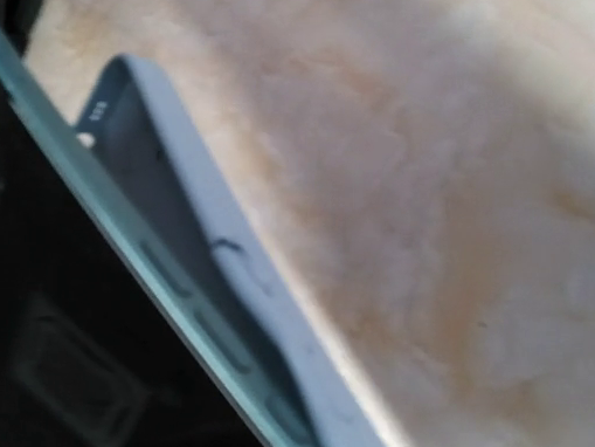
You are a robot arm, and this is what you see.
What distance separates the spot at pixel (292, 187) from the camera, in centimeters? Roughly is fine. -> 23 centimeters
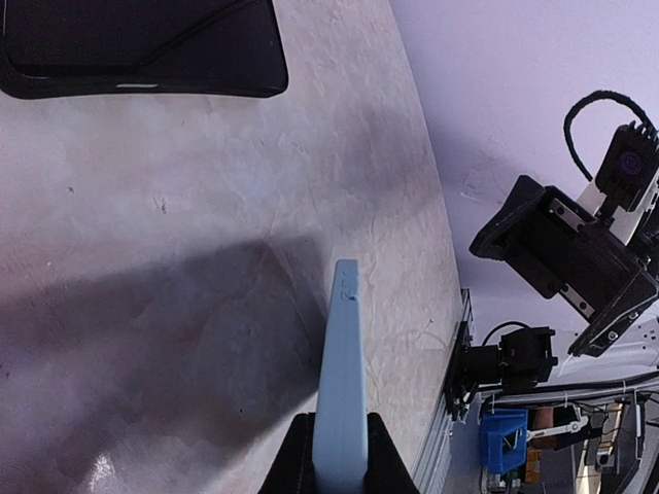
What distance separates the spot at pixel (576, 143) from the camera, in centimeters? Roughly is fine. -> 53 centimeters
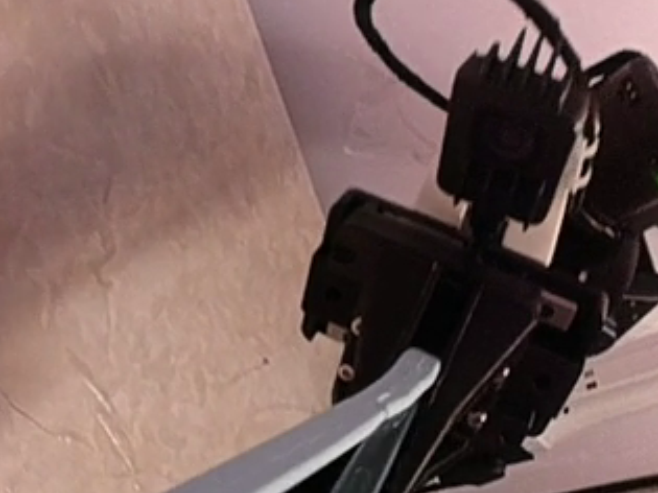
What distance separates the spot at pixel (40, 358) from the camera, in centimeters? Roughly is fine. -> 29 centimeters
